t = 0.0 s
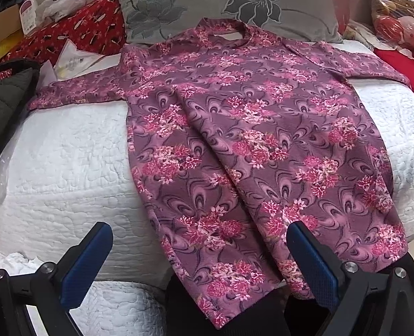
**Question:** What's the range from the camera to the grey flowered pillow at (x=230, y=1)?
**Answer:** ~39.2 cm

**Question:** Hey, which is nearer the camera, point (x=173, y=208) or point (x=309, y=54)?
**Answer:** point (x=173, y=208)

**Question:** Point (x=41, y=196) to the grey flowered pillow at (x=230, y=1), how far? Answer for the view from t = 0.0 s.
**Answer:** ~58.5 cm

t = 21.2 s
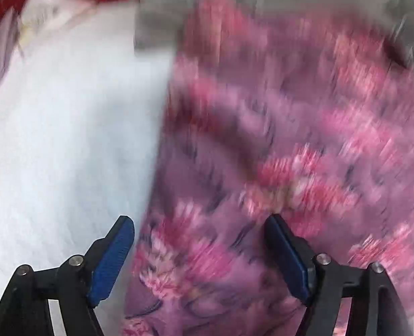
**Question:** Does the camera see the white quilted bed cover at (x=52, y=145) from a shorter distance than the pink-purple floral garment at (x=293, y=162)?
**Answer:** no

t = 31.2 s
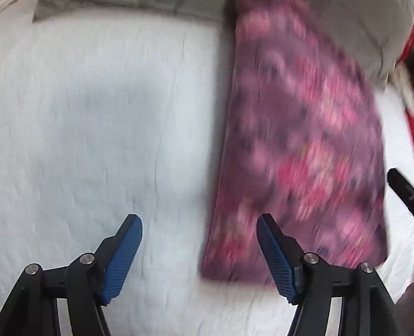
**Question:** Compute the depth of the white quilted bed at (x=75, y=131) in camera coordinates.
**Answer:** ~14.3 cm

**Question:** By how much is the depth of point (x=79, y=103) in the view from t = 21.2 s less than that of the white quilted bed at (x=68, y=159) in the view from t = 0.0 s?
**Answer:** 12.8 cm

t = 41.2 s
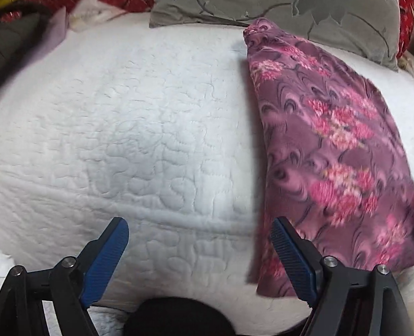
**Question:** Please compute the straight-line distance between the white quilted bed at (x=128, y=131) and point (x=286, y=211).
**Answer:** ~16.4 cm

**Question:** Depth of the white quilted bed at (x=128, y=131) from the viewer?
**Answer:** ~19.8 cm

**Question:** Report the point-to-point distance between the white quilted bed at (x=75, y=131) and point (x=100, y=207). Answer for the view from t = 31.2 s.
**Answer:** ~6.7 cm

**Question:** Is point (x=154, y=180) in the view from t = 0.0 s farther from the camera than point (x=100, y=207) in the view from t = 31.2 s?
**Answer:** yes

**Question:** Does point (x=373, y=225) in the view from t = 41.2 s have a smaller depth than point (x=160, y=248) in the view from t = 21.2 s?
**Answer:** no

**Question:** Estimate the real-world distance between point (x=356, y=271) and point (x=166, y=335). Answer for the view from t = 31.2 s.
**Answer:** ~14.2 cm

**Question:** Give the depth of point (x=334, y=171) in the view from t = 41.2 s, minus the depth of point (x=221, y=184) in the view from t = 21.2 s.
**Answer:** 3.0 cm

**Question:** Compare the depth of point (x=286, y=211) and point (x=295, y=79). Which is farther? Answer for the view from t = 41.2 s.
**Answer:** point (x=295, y=79)

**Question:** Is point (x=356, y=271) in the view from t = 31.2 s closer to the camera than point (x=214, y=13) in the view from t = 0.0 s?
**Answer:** yes

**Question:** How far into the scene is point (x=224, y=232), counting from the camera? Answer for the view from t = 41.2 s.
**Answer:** ~16.1 cm

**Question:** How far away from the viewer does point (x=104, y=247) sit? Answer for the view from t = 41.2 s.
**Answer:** ~7.9 cm

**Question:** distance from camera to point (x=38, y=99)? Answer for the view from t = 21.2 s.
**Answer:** ~15.3 cm

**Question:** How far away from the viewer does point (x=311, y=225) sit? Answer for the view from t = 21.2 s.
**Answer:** ~10.1 cm

